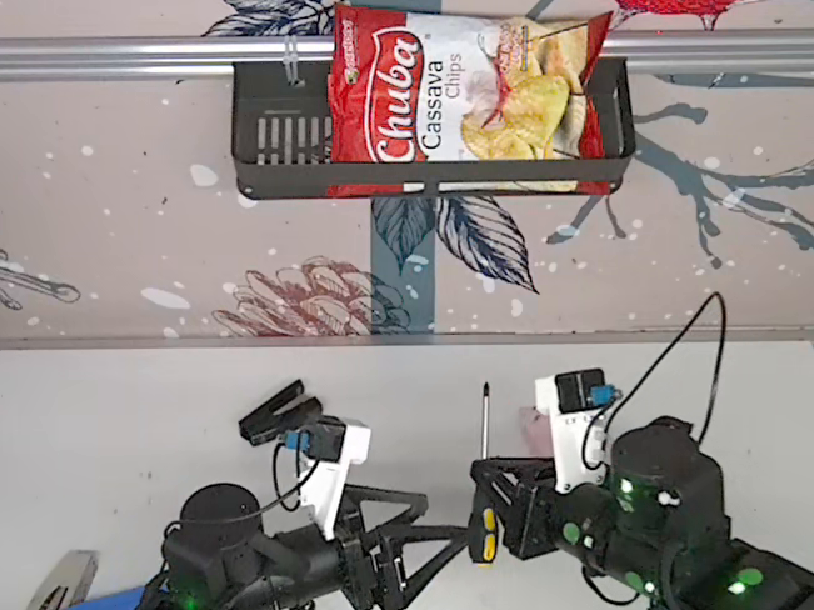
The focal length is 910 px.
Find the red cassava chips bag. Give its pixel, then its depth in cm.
(407, 88), 89.3 cm
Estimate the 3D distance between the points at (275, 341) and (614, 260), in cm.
46.9
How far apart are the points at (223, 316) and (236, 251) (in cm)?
11.5
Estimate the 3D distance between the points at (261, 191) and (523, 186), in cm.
26.6
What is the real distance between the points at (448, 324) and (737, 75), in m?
0.465
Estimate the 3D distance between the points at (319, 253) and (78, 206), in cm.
30.3
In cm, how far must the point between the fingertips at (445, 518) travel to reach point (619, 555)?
15.4
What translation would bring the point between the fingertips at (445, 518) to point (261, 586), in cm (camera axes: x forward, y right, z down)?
-6.6, -14.4, 4.5
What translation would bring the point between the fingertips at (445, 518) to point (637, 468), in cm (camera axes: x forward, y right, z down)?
-15.2, 11.3, -5.0
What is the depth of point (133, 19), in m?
0.934
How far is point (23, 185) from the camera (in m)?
1.094
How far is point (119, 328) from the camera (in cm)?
126.3
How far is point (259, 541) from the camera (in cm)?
62.7
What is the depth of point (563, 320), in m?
1.258
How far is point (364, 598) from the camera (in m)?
0.688
